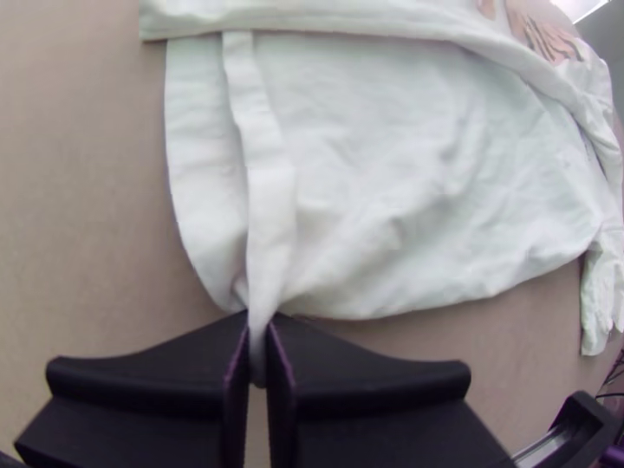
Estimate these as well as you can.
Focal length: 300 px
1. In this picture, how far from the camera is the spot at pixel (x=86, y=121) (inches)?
In this image, the depth of the spot at pixel (x=86, y=121) is roughly 4.5 inches.
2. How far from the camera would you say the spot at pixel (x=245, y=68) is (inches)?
The depth of the spot at pixel (x=245, y=68) is 5.2 inches.
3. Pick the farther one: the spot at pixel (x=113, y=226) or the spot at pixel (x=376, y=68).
When the spot at pixel (x=113, y=226) and the spot at pixel (x=376, y=68) are compared by camera distance, the farther is the spot at pixel (x=376, y=68).
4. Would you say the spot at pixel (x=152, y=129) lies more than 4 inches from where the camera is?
Yes.
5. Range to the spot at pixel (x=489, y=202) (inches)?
The image puts the spot at pixel (x=489, y=202) at a depth of 6.7 inches.
